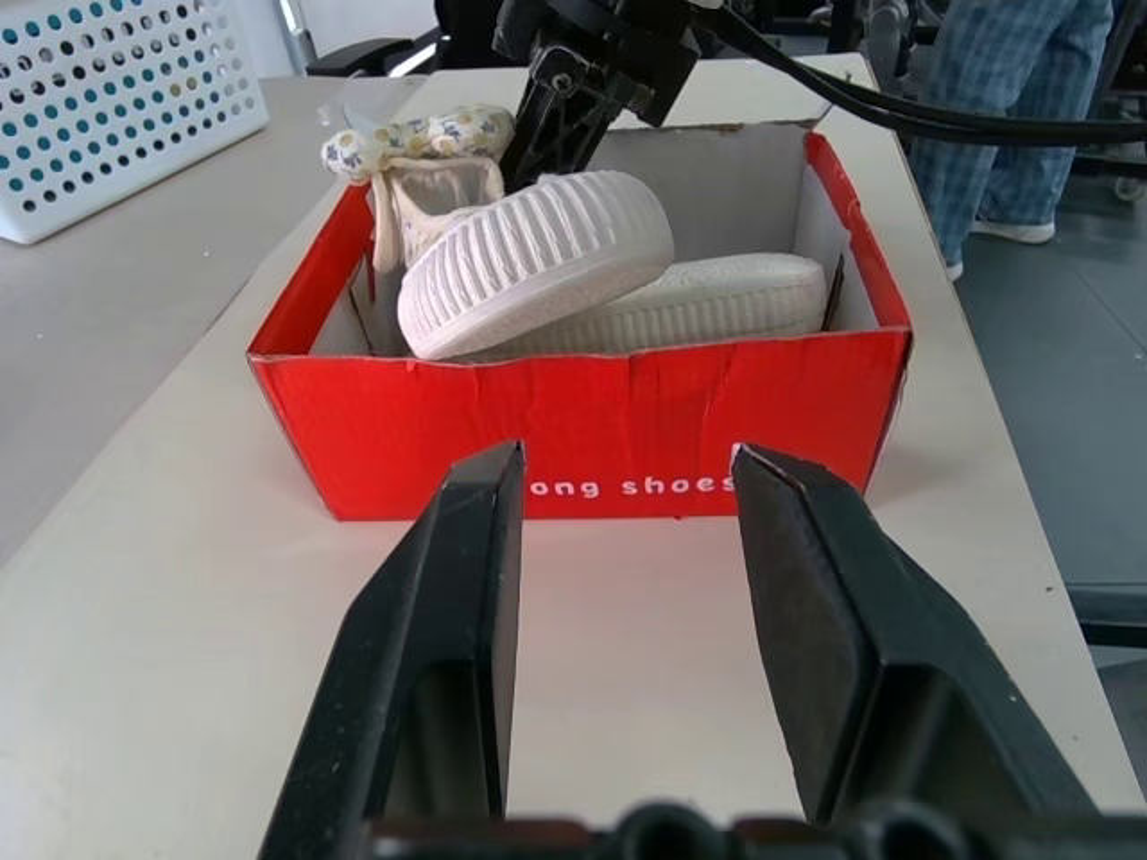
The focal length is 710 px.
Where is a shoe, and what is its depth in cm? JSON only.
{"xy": [570, 242], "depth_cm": 18.4}
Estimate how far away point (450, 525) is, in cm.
7.3
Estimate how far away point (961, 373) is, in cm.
28.7
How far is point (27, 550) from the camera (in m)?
0.27
